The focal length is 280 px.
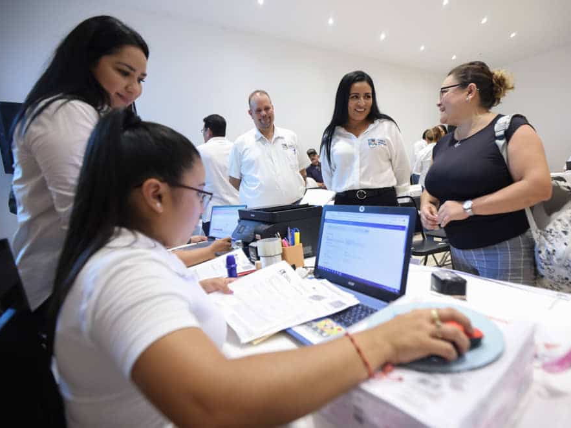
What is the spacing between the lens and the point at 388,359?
1.42 ft

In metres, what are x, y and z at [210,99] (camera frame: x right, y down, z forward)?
(-1.10, -1.67, 4.18)

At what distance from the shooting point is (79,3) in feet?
10.8

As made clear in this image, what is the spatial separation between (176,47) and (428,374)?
180 inches

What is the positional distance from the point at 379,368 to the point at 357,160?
5.40 ft

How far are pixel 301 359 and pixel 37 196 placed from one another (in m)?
0.98

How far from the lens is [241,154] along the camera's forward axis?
8.31ft

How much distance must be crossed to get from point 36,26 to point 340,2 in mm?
3576

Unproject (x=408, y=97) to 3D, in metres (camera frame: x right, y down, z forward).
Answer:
(2.99, -2.83, 6.91)

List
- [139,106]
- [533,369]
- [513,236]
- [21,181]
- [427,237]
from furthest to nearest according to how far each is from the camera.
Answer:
1. [139,106]
2. [427,237]
3. [513,236]
4. [21,181]
5. [533,369]

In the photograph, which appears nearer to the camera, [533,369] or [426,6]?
[533,369]

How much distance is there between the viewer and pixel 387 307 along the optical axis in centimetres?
59

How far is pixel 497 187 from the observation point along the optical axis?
1.21 meters

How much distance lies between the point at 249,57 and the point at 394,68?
3.79 m

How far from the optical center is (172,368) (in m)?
0.36

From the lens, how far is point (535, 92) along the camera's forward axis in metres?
7.40

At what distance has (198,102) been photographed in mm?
4085

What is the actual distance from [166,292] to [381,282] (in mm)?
607

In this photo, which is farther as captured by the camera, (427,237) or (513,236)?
(427,237)

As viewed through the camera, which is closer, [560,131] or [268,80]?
[268,80]

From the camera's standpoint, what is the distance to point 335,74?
5458 mm

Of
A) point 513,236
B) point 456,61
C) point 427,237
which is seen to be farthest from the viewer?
point 456,61

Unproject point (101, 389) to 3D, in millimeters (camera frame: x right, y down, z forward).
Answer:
(-323, 308, 503)
